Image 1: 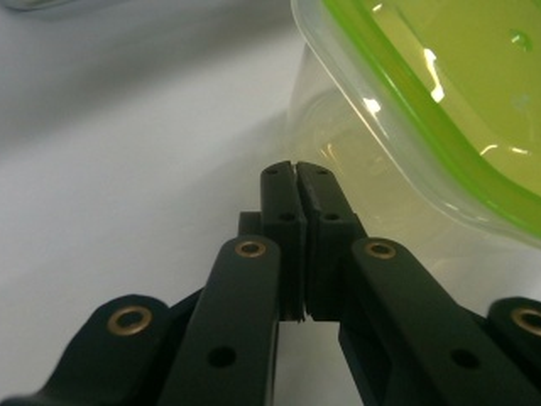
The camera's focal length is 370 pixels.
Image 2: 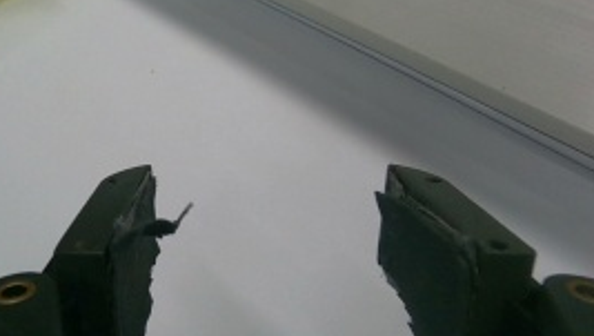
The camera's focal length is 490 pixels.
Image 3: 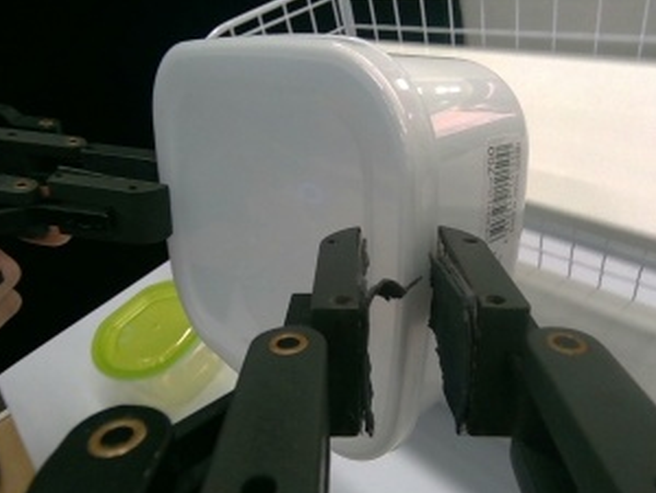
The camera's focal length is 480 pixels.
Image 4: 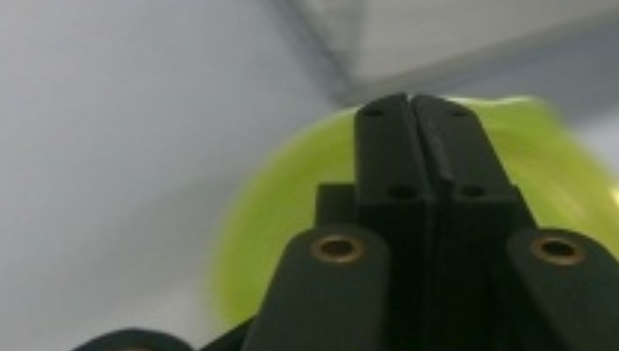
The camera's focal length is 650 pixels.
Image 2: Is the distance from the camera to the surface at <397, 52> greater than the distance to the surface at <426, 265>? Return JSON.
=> {"estimate": true}
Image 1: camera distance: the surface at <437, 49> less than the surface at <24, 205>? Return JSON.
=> {"estimate": false}
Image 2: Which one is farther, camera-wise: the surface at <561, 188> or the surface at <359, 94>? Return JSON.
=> {"estimate": "surface at <359, 94>"}
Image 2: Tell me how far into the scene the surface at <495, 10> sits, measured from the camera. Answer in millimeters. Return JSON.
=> {"estimate_mm": 247}
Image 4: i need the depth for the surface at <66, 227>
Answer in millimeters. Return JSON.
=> {"estimate_mm": 219}
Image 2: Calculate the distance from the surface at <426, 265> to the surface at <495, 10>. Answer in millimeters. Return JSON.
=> {"estimate_mm": 198}
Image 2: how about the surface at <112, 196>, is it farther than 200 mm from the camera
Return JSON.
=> {"estimate": false}
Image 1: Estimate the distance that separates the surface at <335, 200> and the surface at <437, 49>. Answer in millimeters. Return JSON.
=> {"estimate_mm": 128}
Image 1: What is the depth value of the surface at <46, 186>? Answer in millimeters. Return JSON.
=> {"estimate_mm": 104}
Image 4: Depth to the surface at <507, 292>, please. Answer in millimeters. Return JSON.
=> {"estimate_mm": 74}
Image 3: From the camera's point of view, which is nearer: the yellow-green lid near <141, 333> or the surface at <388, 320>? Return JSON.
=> {"estimate": "surface at <388, 320>"}
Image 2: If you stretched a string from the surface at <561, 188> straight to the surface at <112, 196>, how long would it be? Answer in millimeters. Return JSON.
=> {"estimate_mm": 180}
